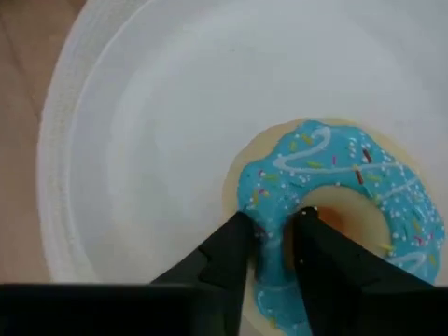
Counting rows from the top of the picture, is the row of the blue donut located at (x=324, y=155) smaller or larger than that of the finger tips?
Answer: Smaller.
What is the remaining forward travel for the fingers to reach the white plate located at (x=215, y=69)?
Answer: ~2.9 inches.
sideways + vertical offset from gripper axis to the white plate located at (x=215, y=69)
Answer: 1.0 inches to the left, 2.0 inches up.
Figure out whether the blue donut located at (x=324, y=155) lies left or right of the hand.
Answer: Right.
